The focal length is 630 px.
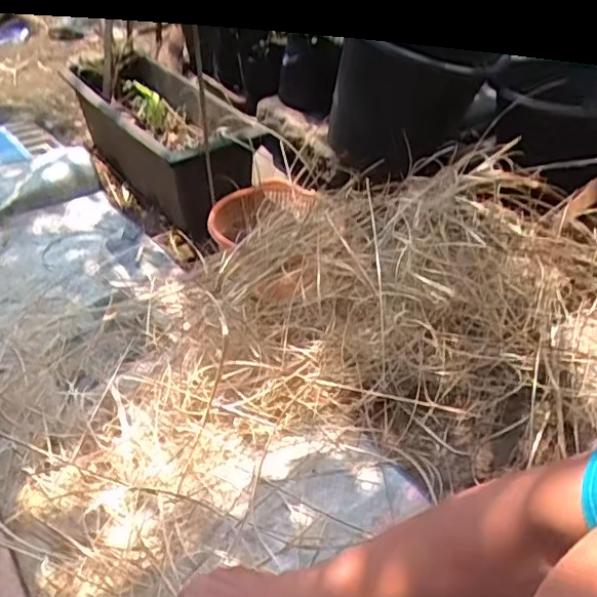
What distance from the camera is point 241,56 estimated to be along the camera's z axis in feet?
4.289

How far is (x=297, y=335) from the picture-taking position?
97.9cm

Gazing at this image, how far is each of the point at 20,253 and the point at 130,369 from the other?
50.7 cm

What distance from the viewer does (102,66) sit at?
1.573m

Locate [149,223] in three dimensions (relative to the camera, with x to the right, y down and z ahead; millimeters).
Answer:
(-342, -173, 1436)

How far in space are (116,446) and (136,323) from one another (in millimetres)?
254

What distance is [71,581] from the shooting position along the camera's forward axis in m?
0.772

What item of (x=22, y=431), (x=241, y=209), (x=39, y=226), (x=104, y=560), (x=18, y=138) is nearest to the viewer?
(x=104, y=560)

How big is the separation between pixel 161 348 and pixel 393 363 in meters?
0.394

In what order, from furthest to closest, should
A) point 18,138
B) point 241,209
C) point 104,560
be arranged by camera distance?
point 18,138 > point 241,209 > point 104,560

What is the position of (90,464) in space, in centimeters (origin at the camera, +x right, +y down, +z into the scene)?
(-30.0, 23.9, 90.6)

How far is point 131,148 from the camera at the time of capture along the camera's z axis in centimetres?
131.9

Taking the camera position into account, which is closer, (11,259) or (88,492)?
(88,492)

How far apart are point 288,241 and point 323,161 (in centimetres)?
29.0

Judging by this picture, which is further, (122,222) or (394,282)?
(122,222)

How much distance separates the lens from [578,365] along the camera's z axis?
0.846 meters

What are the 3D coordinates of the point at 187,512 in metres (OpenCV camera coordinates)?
(-0.147, 0.282, 0.827)

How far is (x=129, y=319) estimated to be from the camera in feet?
3.706

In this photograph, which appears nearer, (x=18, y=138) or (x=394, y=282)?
(x=394, y=282)

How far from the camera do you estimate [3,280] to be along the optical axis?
1287 millimetres

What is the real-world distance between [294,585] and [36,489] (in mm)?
526

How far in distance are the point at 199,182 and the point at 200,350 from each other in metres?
0.405

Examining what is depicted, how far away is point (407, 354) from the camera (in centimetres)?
90.6
